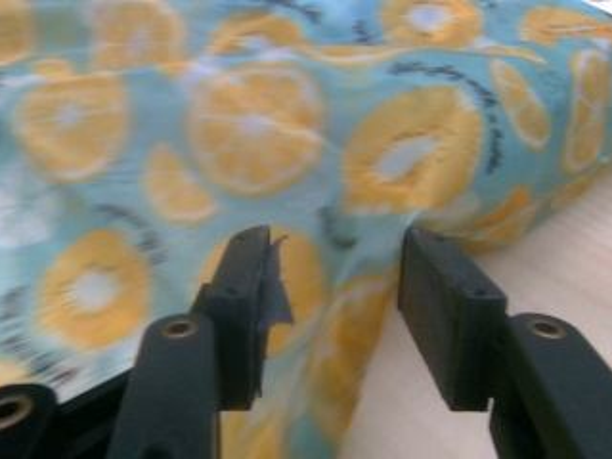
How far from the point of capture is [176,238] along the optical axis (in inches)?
6.12

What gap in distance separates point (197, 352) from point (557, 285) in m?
0.188

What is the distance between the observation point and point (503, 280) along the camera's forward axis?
19.6 centimetres

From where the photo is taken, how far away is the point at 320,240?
0.448 feet

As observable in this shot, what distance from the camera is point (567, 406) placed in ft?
0.176

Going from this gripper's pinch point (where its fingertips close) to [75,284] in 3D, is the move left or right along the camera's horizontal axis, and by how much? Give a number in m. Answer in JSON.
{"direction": "left", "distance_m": 0.096}

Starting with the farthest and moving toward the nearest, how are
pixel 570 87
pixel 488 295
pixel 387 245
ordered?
pixel 570 87, pixel 387 245, pixel 488 295

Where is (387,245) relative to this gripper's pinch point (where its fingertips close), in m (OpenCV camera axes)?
(0.018, -0.002, 0.011)

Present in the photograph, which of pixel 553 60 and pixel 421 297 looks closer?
pixel 421 297

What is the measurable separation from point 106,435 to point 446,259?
69mm

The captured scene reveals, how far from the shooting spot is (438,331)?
0.082 metres

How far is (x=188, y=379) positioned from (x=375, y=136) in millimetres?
106

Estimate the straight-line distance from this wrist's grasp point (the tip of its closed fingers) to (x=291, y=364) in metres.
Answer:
0.041

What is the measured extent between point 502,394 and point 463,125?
10.6 centimetres

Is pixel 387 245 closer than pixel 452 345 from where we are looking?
No

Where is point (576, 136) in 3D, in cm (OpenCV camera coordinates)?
(11.9, -4.1, 18.4)

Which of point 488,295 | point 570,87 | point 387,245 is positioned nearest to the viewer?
point 488,295

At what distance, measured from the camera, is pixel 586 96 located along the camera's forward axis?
180 millimetres

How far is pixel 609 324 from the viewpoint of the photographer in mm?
185

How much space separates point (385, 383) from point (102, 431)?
0.429ft

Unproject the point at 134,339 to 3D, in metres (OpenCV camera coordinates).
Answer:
(-0.060, 0.039, 0.145)

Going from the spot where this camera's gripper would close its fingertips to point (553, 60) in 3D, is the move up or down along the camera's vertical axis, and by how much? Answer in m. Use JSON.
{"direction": "up", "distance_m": 0.077}

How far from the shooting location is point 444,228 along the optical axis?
0.497 feet

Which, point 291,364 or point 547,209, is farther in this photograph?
point 547,209

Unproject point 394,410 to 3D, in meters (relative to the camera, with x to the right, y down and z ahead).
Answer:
(0.035, 0.072, 0.166)

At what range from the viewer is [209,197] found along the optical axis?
155 millimetres
